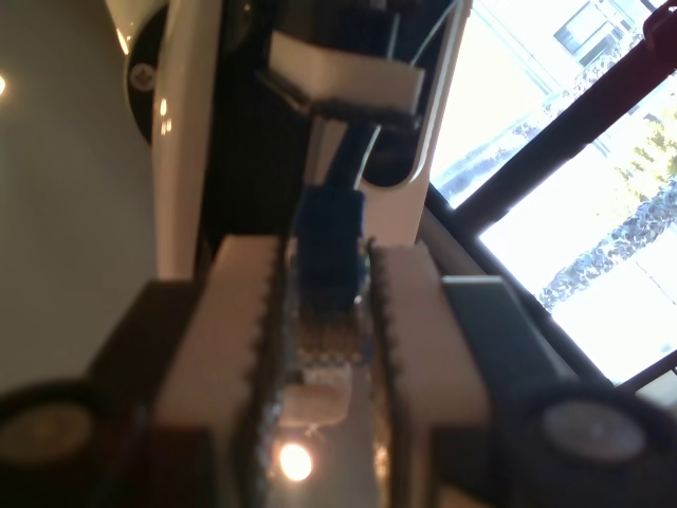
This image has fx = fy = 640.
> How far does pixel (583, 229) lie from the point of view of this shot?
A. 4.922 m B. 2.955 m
B
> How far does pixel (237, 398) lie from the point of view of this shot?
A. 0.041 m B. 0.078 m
B
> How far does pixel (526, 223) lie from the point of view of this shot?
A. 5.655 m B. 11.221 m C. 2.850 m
C
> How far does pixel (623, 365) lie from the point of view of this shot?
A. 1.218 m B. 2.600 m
B
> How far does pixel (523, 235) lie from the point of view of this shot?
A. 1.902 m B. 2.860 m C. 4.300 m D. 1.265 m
B
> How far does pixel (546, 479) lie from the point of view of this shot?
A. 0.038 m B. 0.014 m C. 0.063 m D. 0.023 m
C
